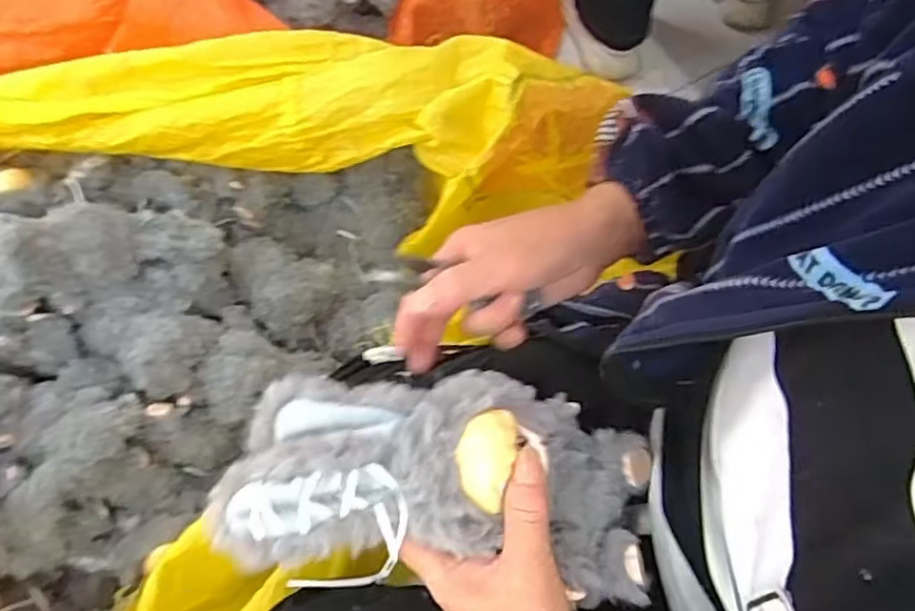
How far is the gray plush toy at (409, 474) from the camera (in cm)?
33.3
